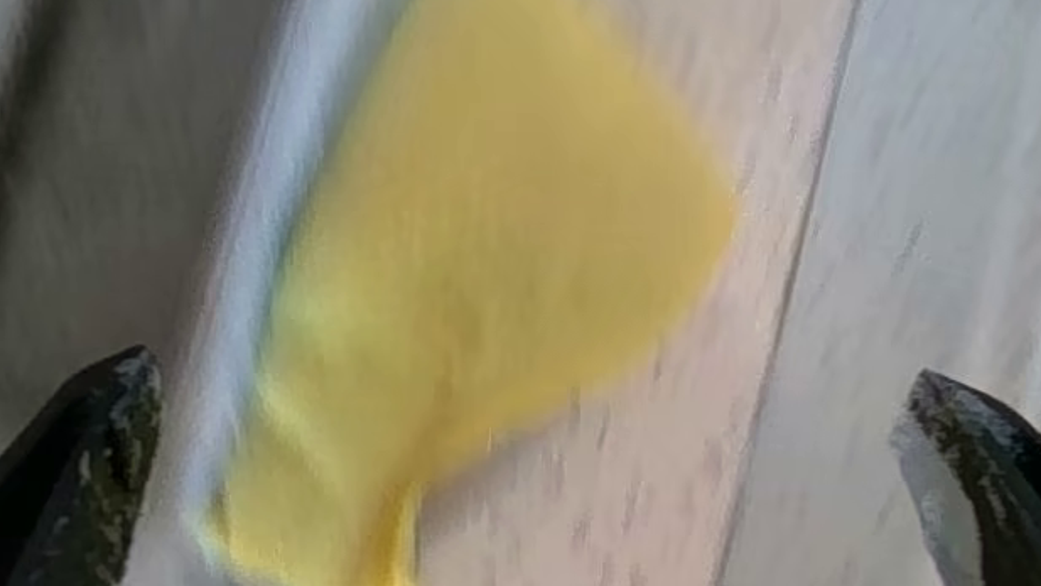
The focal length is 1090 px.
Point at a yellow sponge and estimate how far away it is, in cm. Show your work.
Pixel: (518, 210)
Opposite edges: (306, 208), (606, 383)
Apparent size = √((606 − 306)² + (383 − 208)²) = 347 px
Actual size ≈ 4.6 cm
Distance = focal length × actual size / apparent size = 1090 × 4.6 / 347 = 14.4 cm
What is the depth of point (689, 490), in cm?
21.9
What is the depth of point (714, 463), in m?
0.220
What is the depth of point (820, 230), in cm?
20.0
